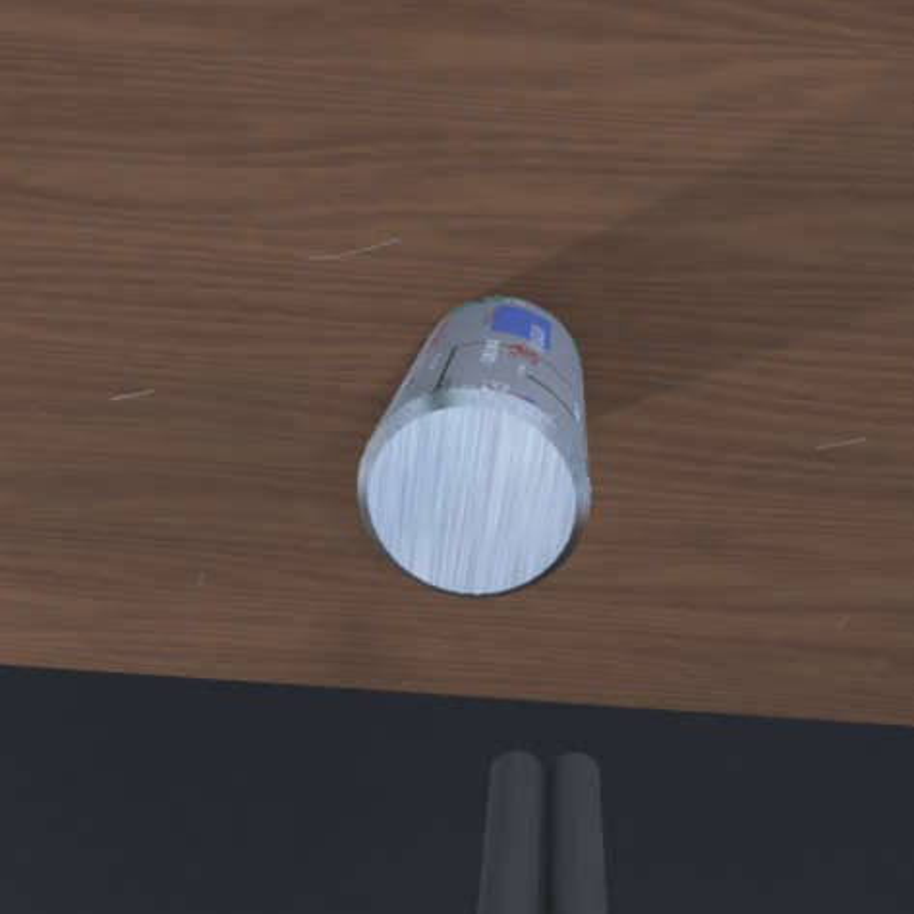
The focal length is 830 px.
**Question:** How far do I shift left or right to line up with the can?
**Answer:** left by 19mm

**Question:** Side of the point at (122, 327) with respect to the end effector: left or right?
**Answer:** left

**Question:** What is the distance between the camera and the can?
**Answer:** 225mm

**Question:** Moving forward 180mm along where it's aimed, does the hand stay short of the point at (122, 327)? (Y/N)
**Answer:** Y

